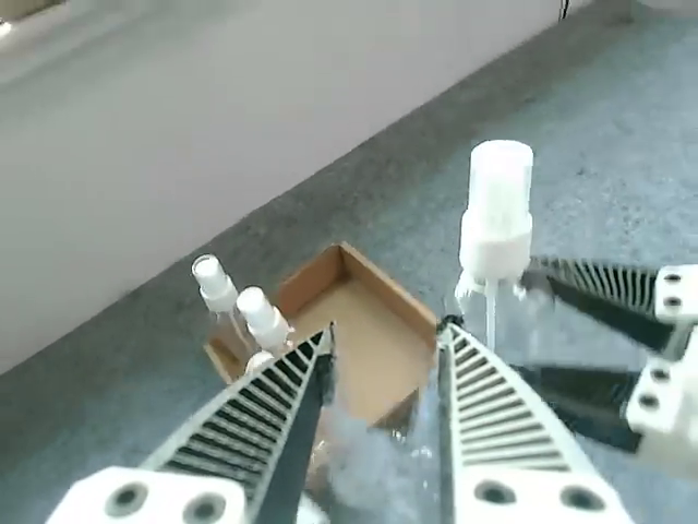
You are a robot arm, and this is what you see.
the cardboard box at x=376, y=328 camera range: 431 millimeters
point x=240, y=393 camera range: 105 millimeters
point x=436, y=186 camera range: 523 millimeters
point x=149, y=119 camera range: 452 millimeters
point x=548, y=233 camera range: 449 millimeters
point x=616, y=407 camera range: 151 millimeters
